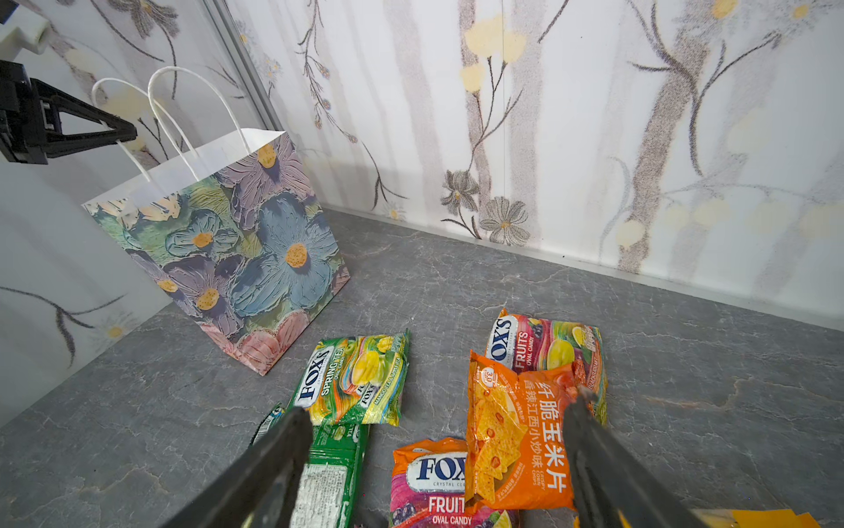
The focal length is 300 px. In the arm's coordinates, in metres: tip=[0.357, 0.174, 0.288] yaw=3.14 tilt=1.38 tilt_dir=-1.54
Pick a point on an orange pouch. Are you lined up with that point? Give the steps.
Orange pouch: at (517, 463)
Where the gripper would land if it went straight down: below the image
Error right in the image ≈ 0.040 m
Error up in the image ≈ 0.064 m
Image right, in the arm's axes = (cos(yaw), sin(yaw)) = (cos(3.14), sin(3.14)) = (-1.000, 0.002)
Image up, in the arm's axes = (-sin(yaw), cos(yaw)) = (-0.002, -1.000)
Move = error right × image right + error up × image up = 0.040 × (-1.000, 0.002) + 0.064 × (-0.002, -1.000) = (-0.040, -0.064) m
Goal = tip + move = (0.357, 0.174) + (-0.040, -0.064) = (0.317, 0.110) m
Distance to move = √((-0.040)² + (-0.064)²) = 0.075 m
Lined up (within 0.02 m)? 0.075 ≥ 0.02, so no
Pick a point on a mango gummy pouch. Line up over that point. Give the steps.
Mango gummy pouch: at (356, 371)
Where the gripper would land if it went straight down: below the image
Error right in the image ≈ -0.140 m
Error up in the image ≈ 0.177 m
Image right, in the arm's axes = (cos(yaw), sin(yaw)) = (cos(3.14), sin(3.14)) = (-1.000, 0.002)
Image up, in the arm's axes = (-sin(yaw), cos(yaw)) = (-0.002, -1.000)
Move = error right × image right + error up × image up = -0.140 × (-1.000, 0.002) + 0.177 × (-0.002, -1.000) = (0.140, -0.177) m
Goal = tip + move = (0.357, 0.174) + (0.140, -0.177) = (0.497, -0.003) m
Distance to move = √(0.140² + (-0.177)²) = 0.226 m
Already lined up (within 0.02 m)? 0.226 ≥ 0.02, so no
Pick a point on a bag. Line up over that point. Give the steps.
Bag: at (218, 222)
Where the gripper would land if it went straight down: below the image
Error right in the image ≈ -0.268 m
Error up in the image ≈ 0.265 m
Image right, in the arm's axes = (cos(yaw), sin(yaw)) = (cos(3.14), sin(3.14)) = (-1.000, 0.002)
Image up, in the arm's axes = (-sin(yaw), cos(yaw)) = (-0.002, -1.000)
Move = error right × image right + error up × image up = -0.268 × (-1.000, 0.002) + 0.265 × (-0.002, -1.000) = (0.267, -0.266) m
Goal = tip + move = (0.357, 0.174) + (0.267, -0.266) = (0.624, -0.092) m
Distance to move = √(0.267² + (-0.266)²) = 0.377 m
Already lined up (within 0.02 m)? 0.377 ≥ 0.02, so no
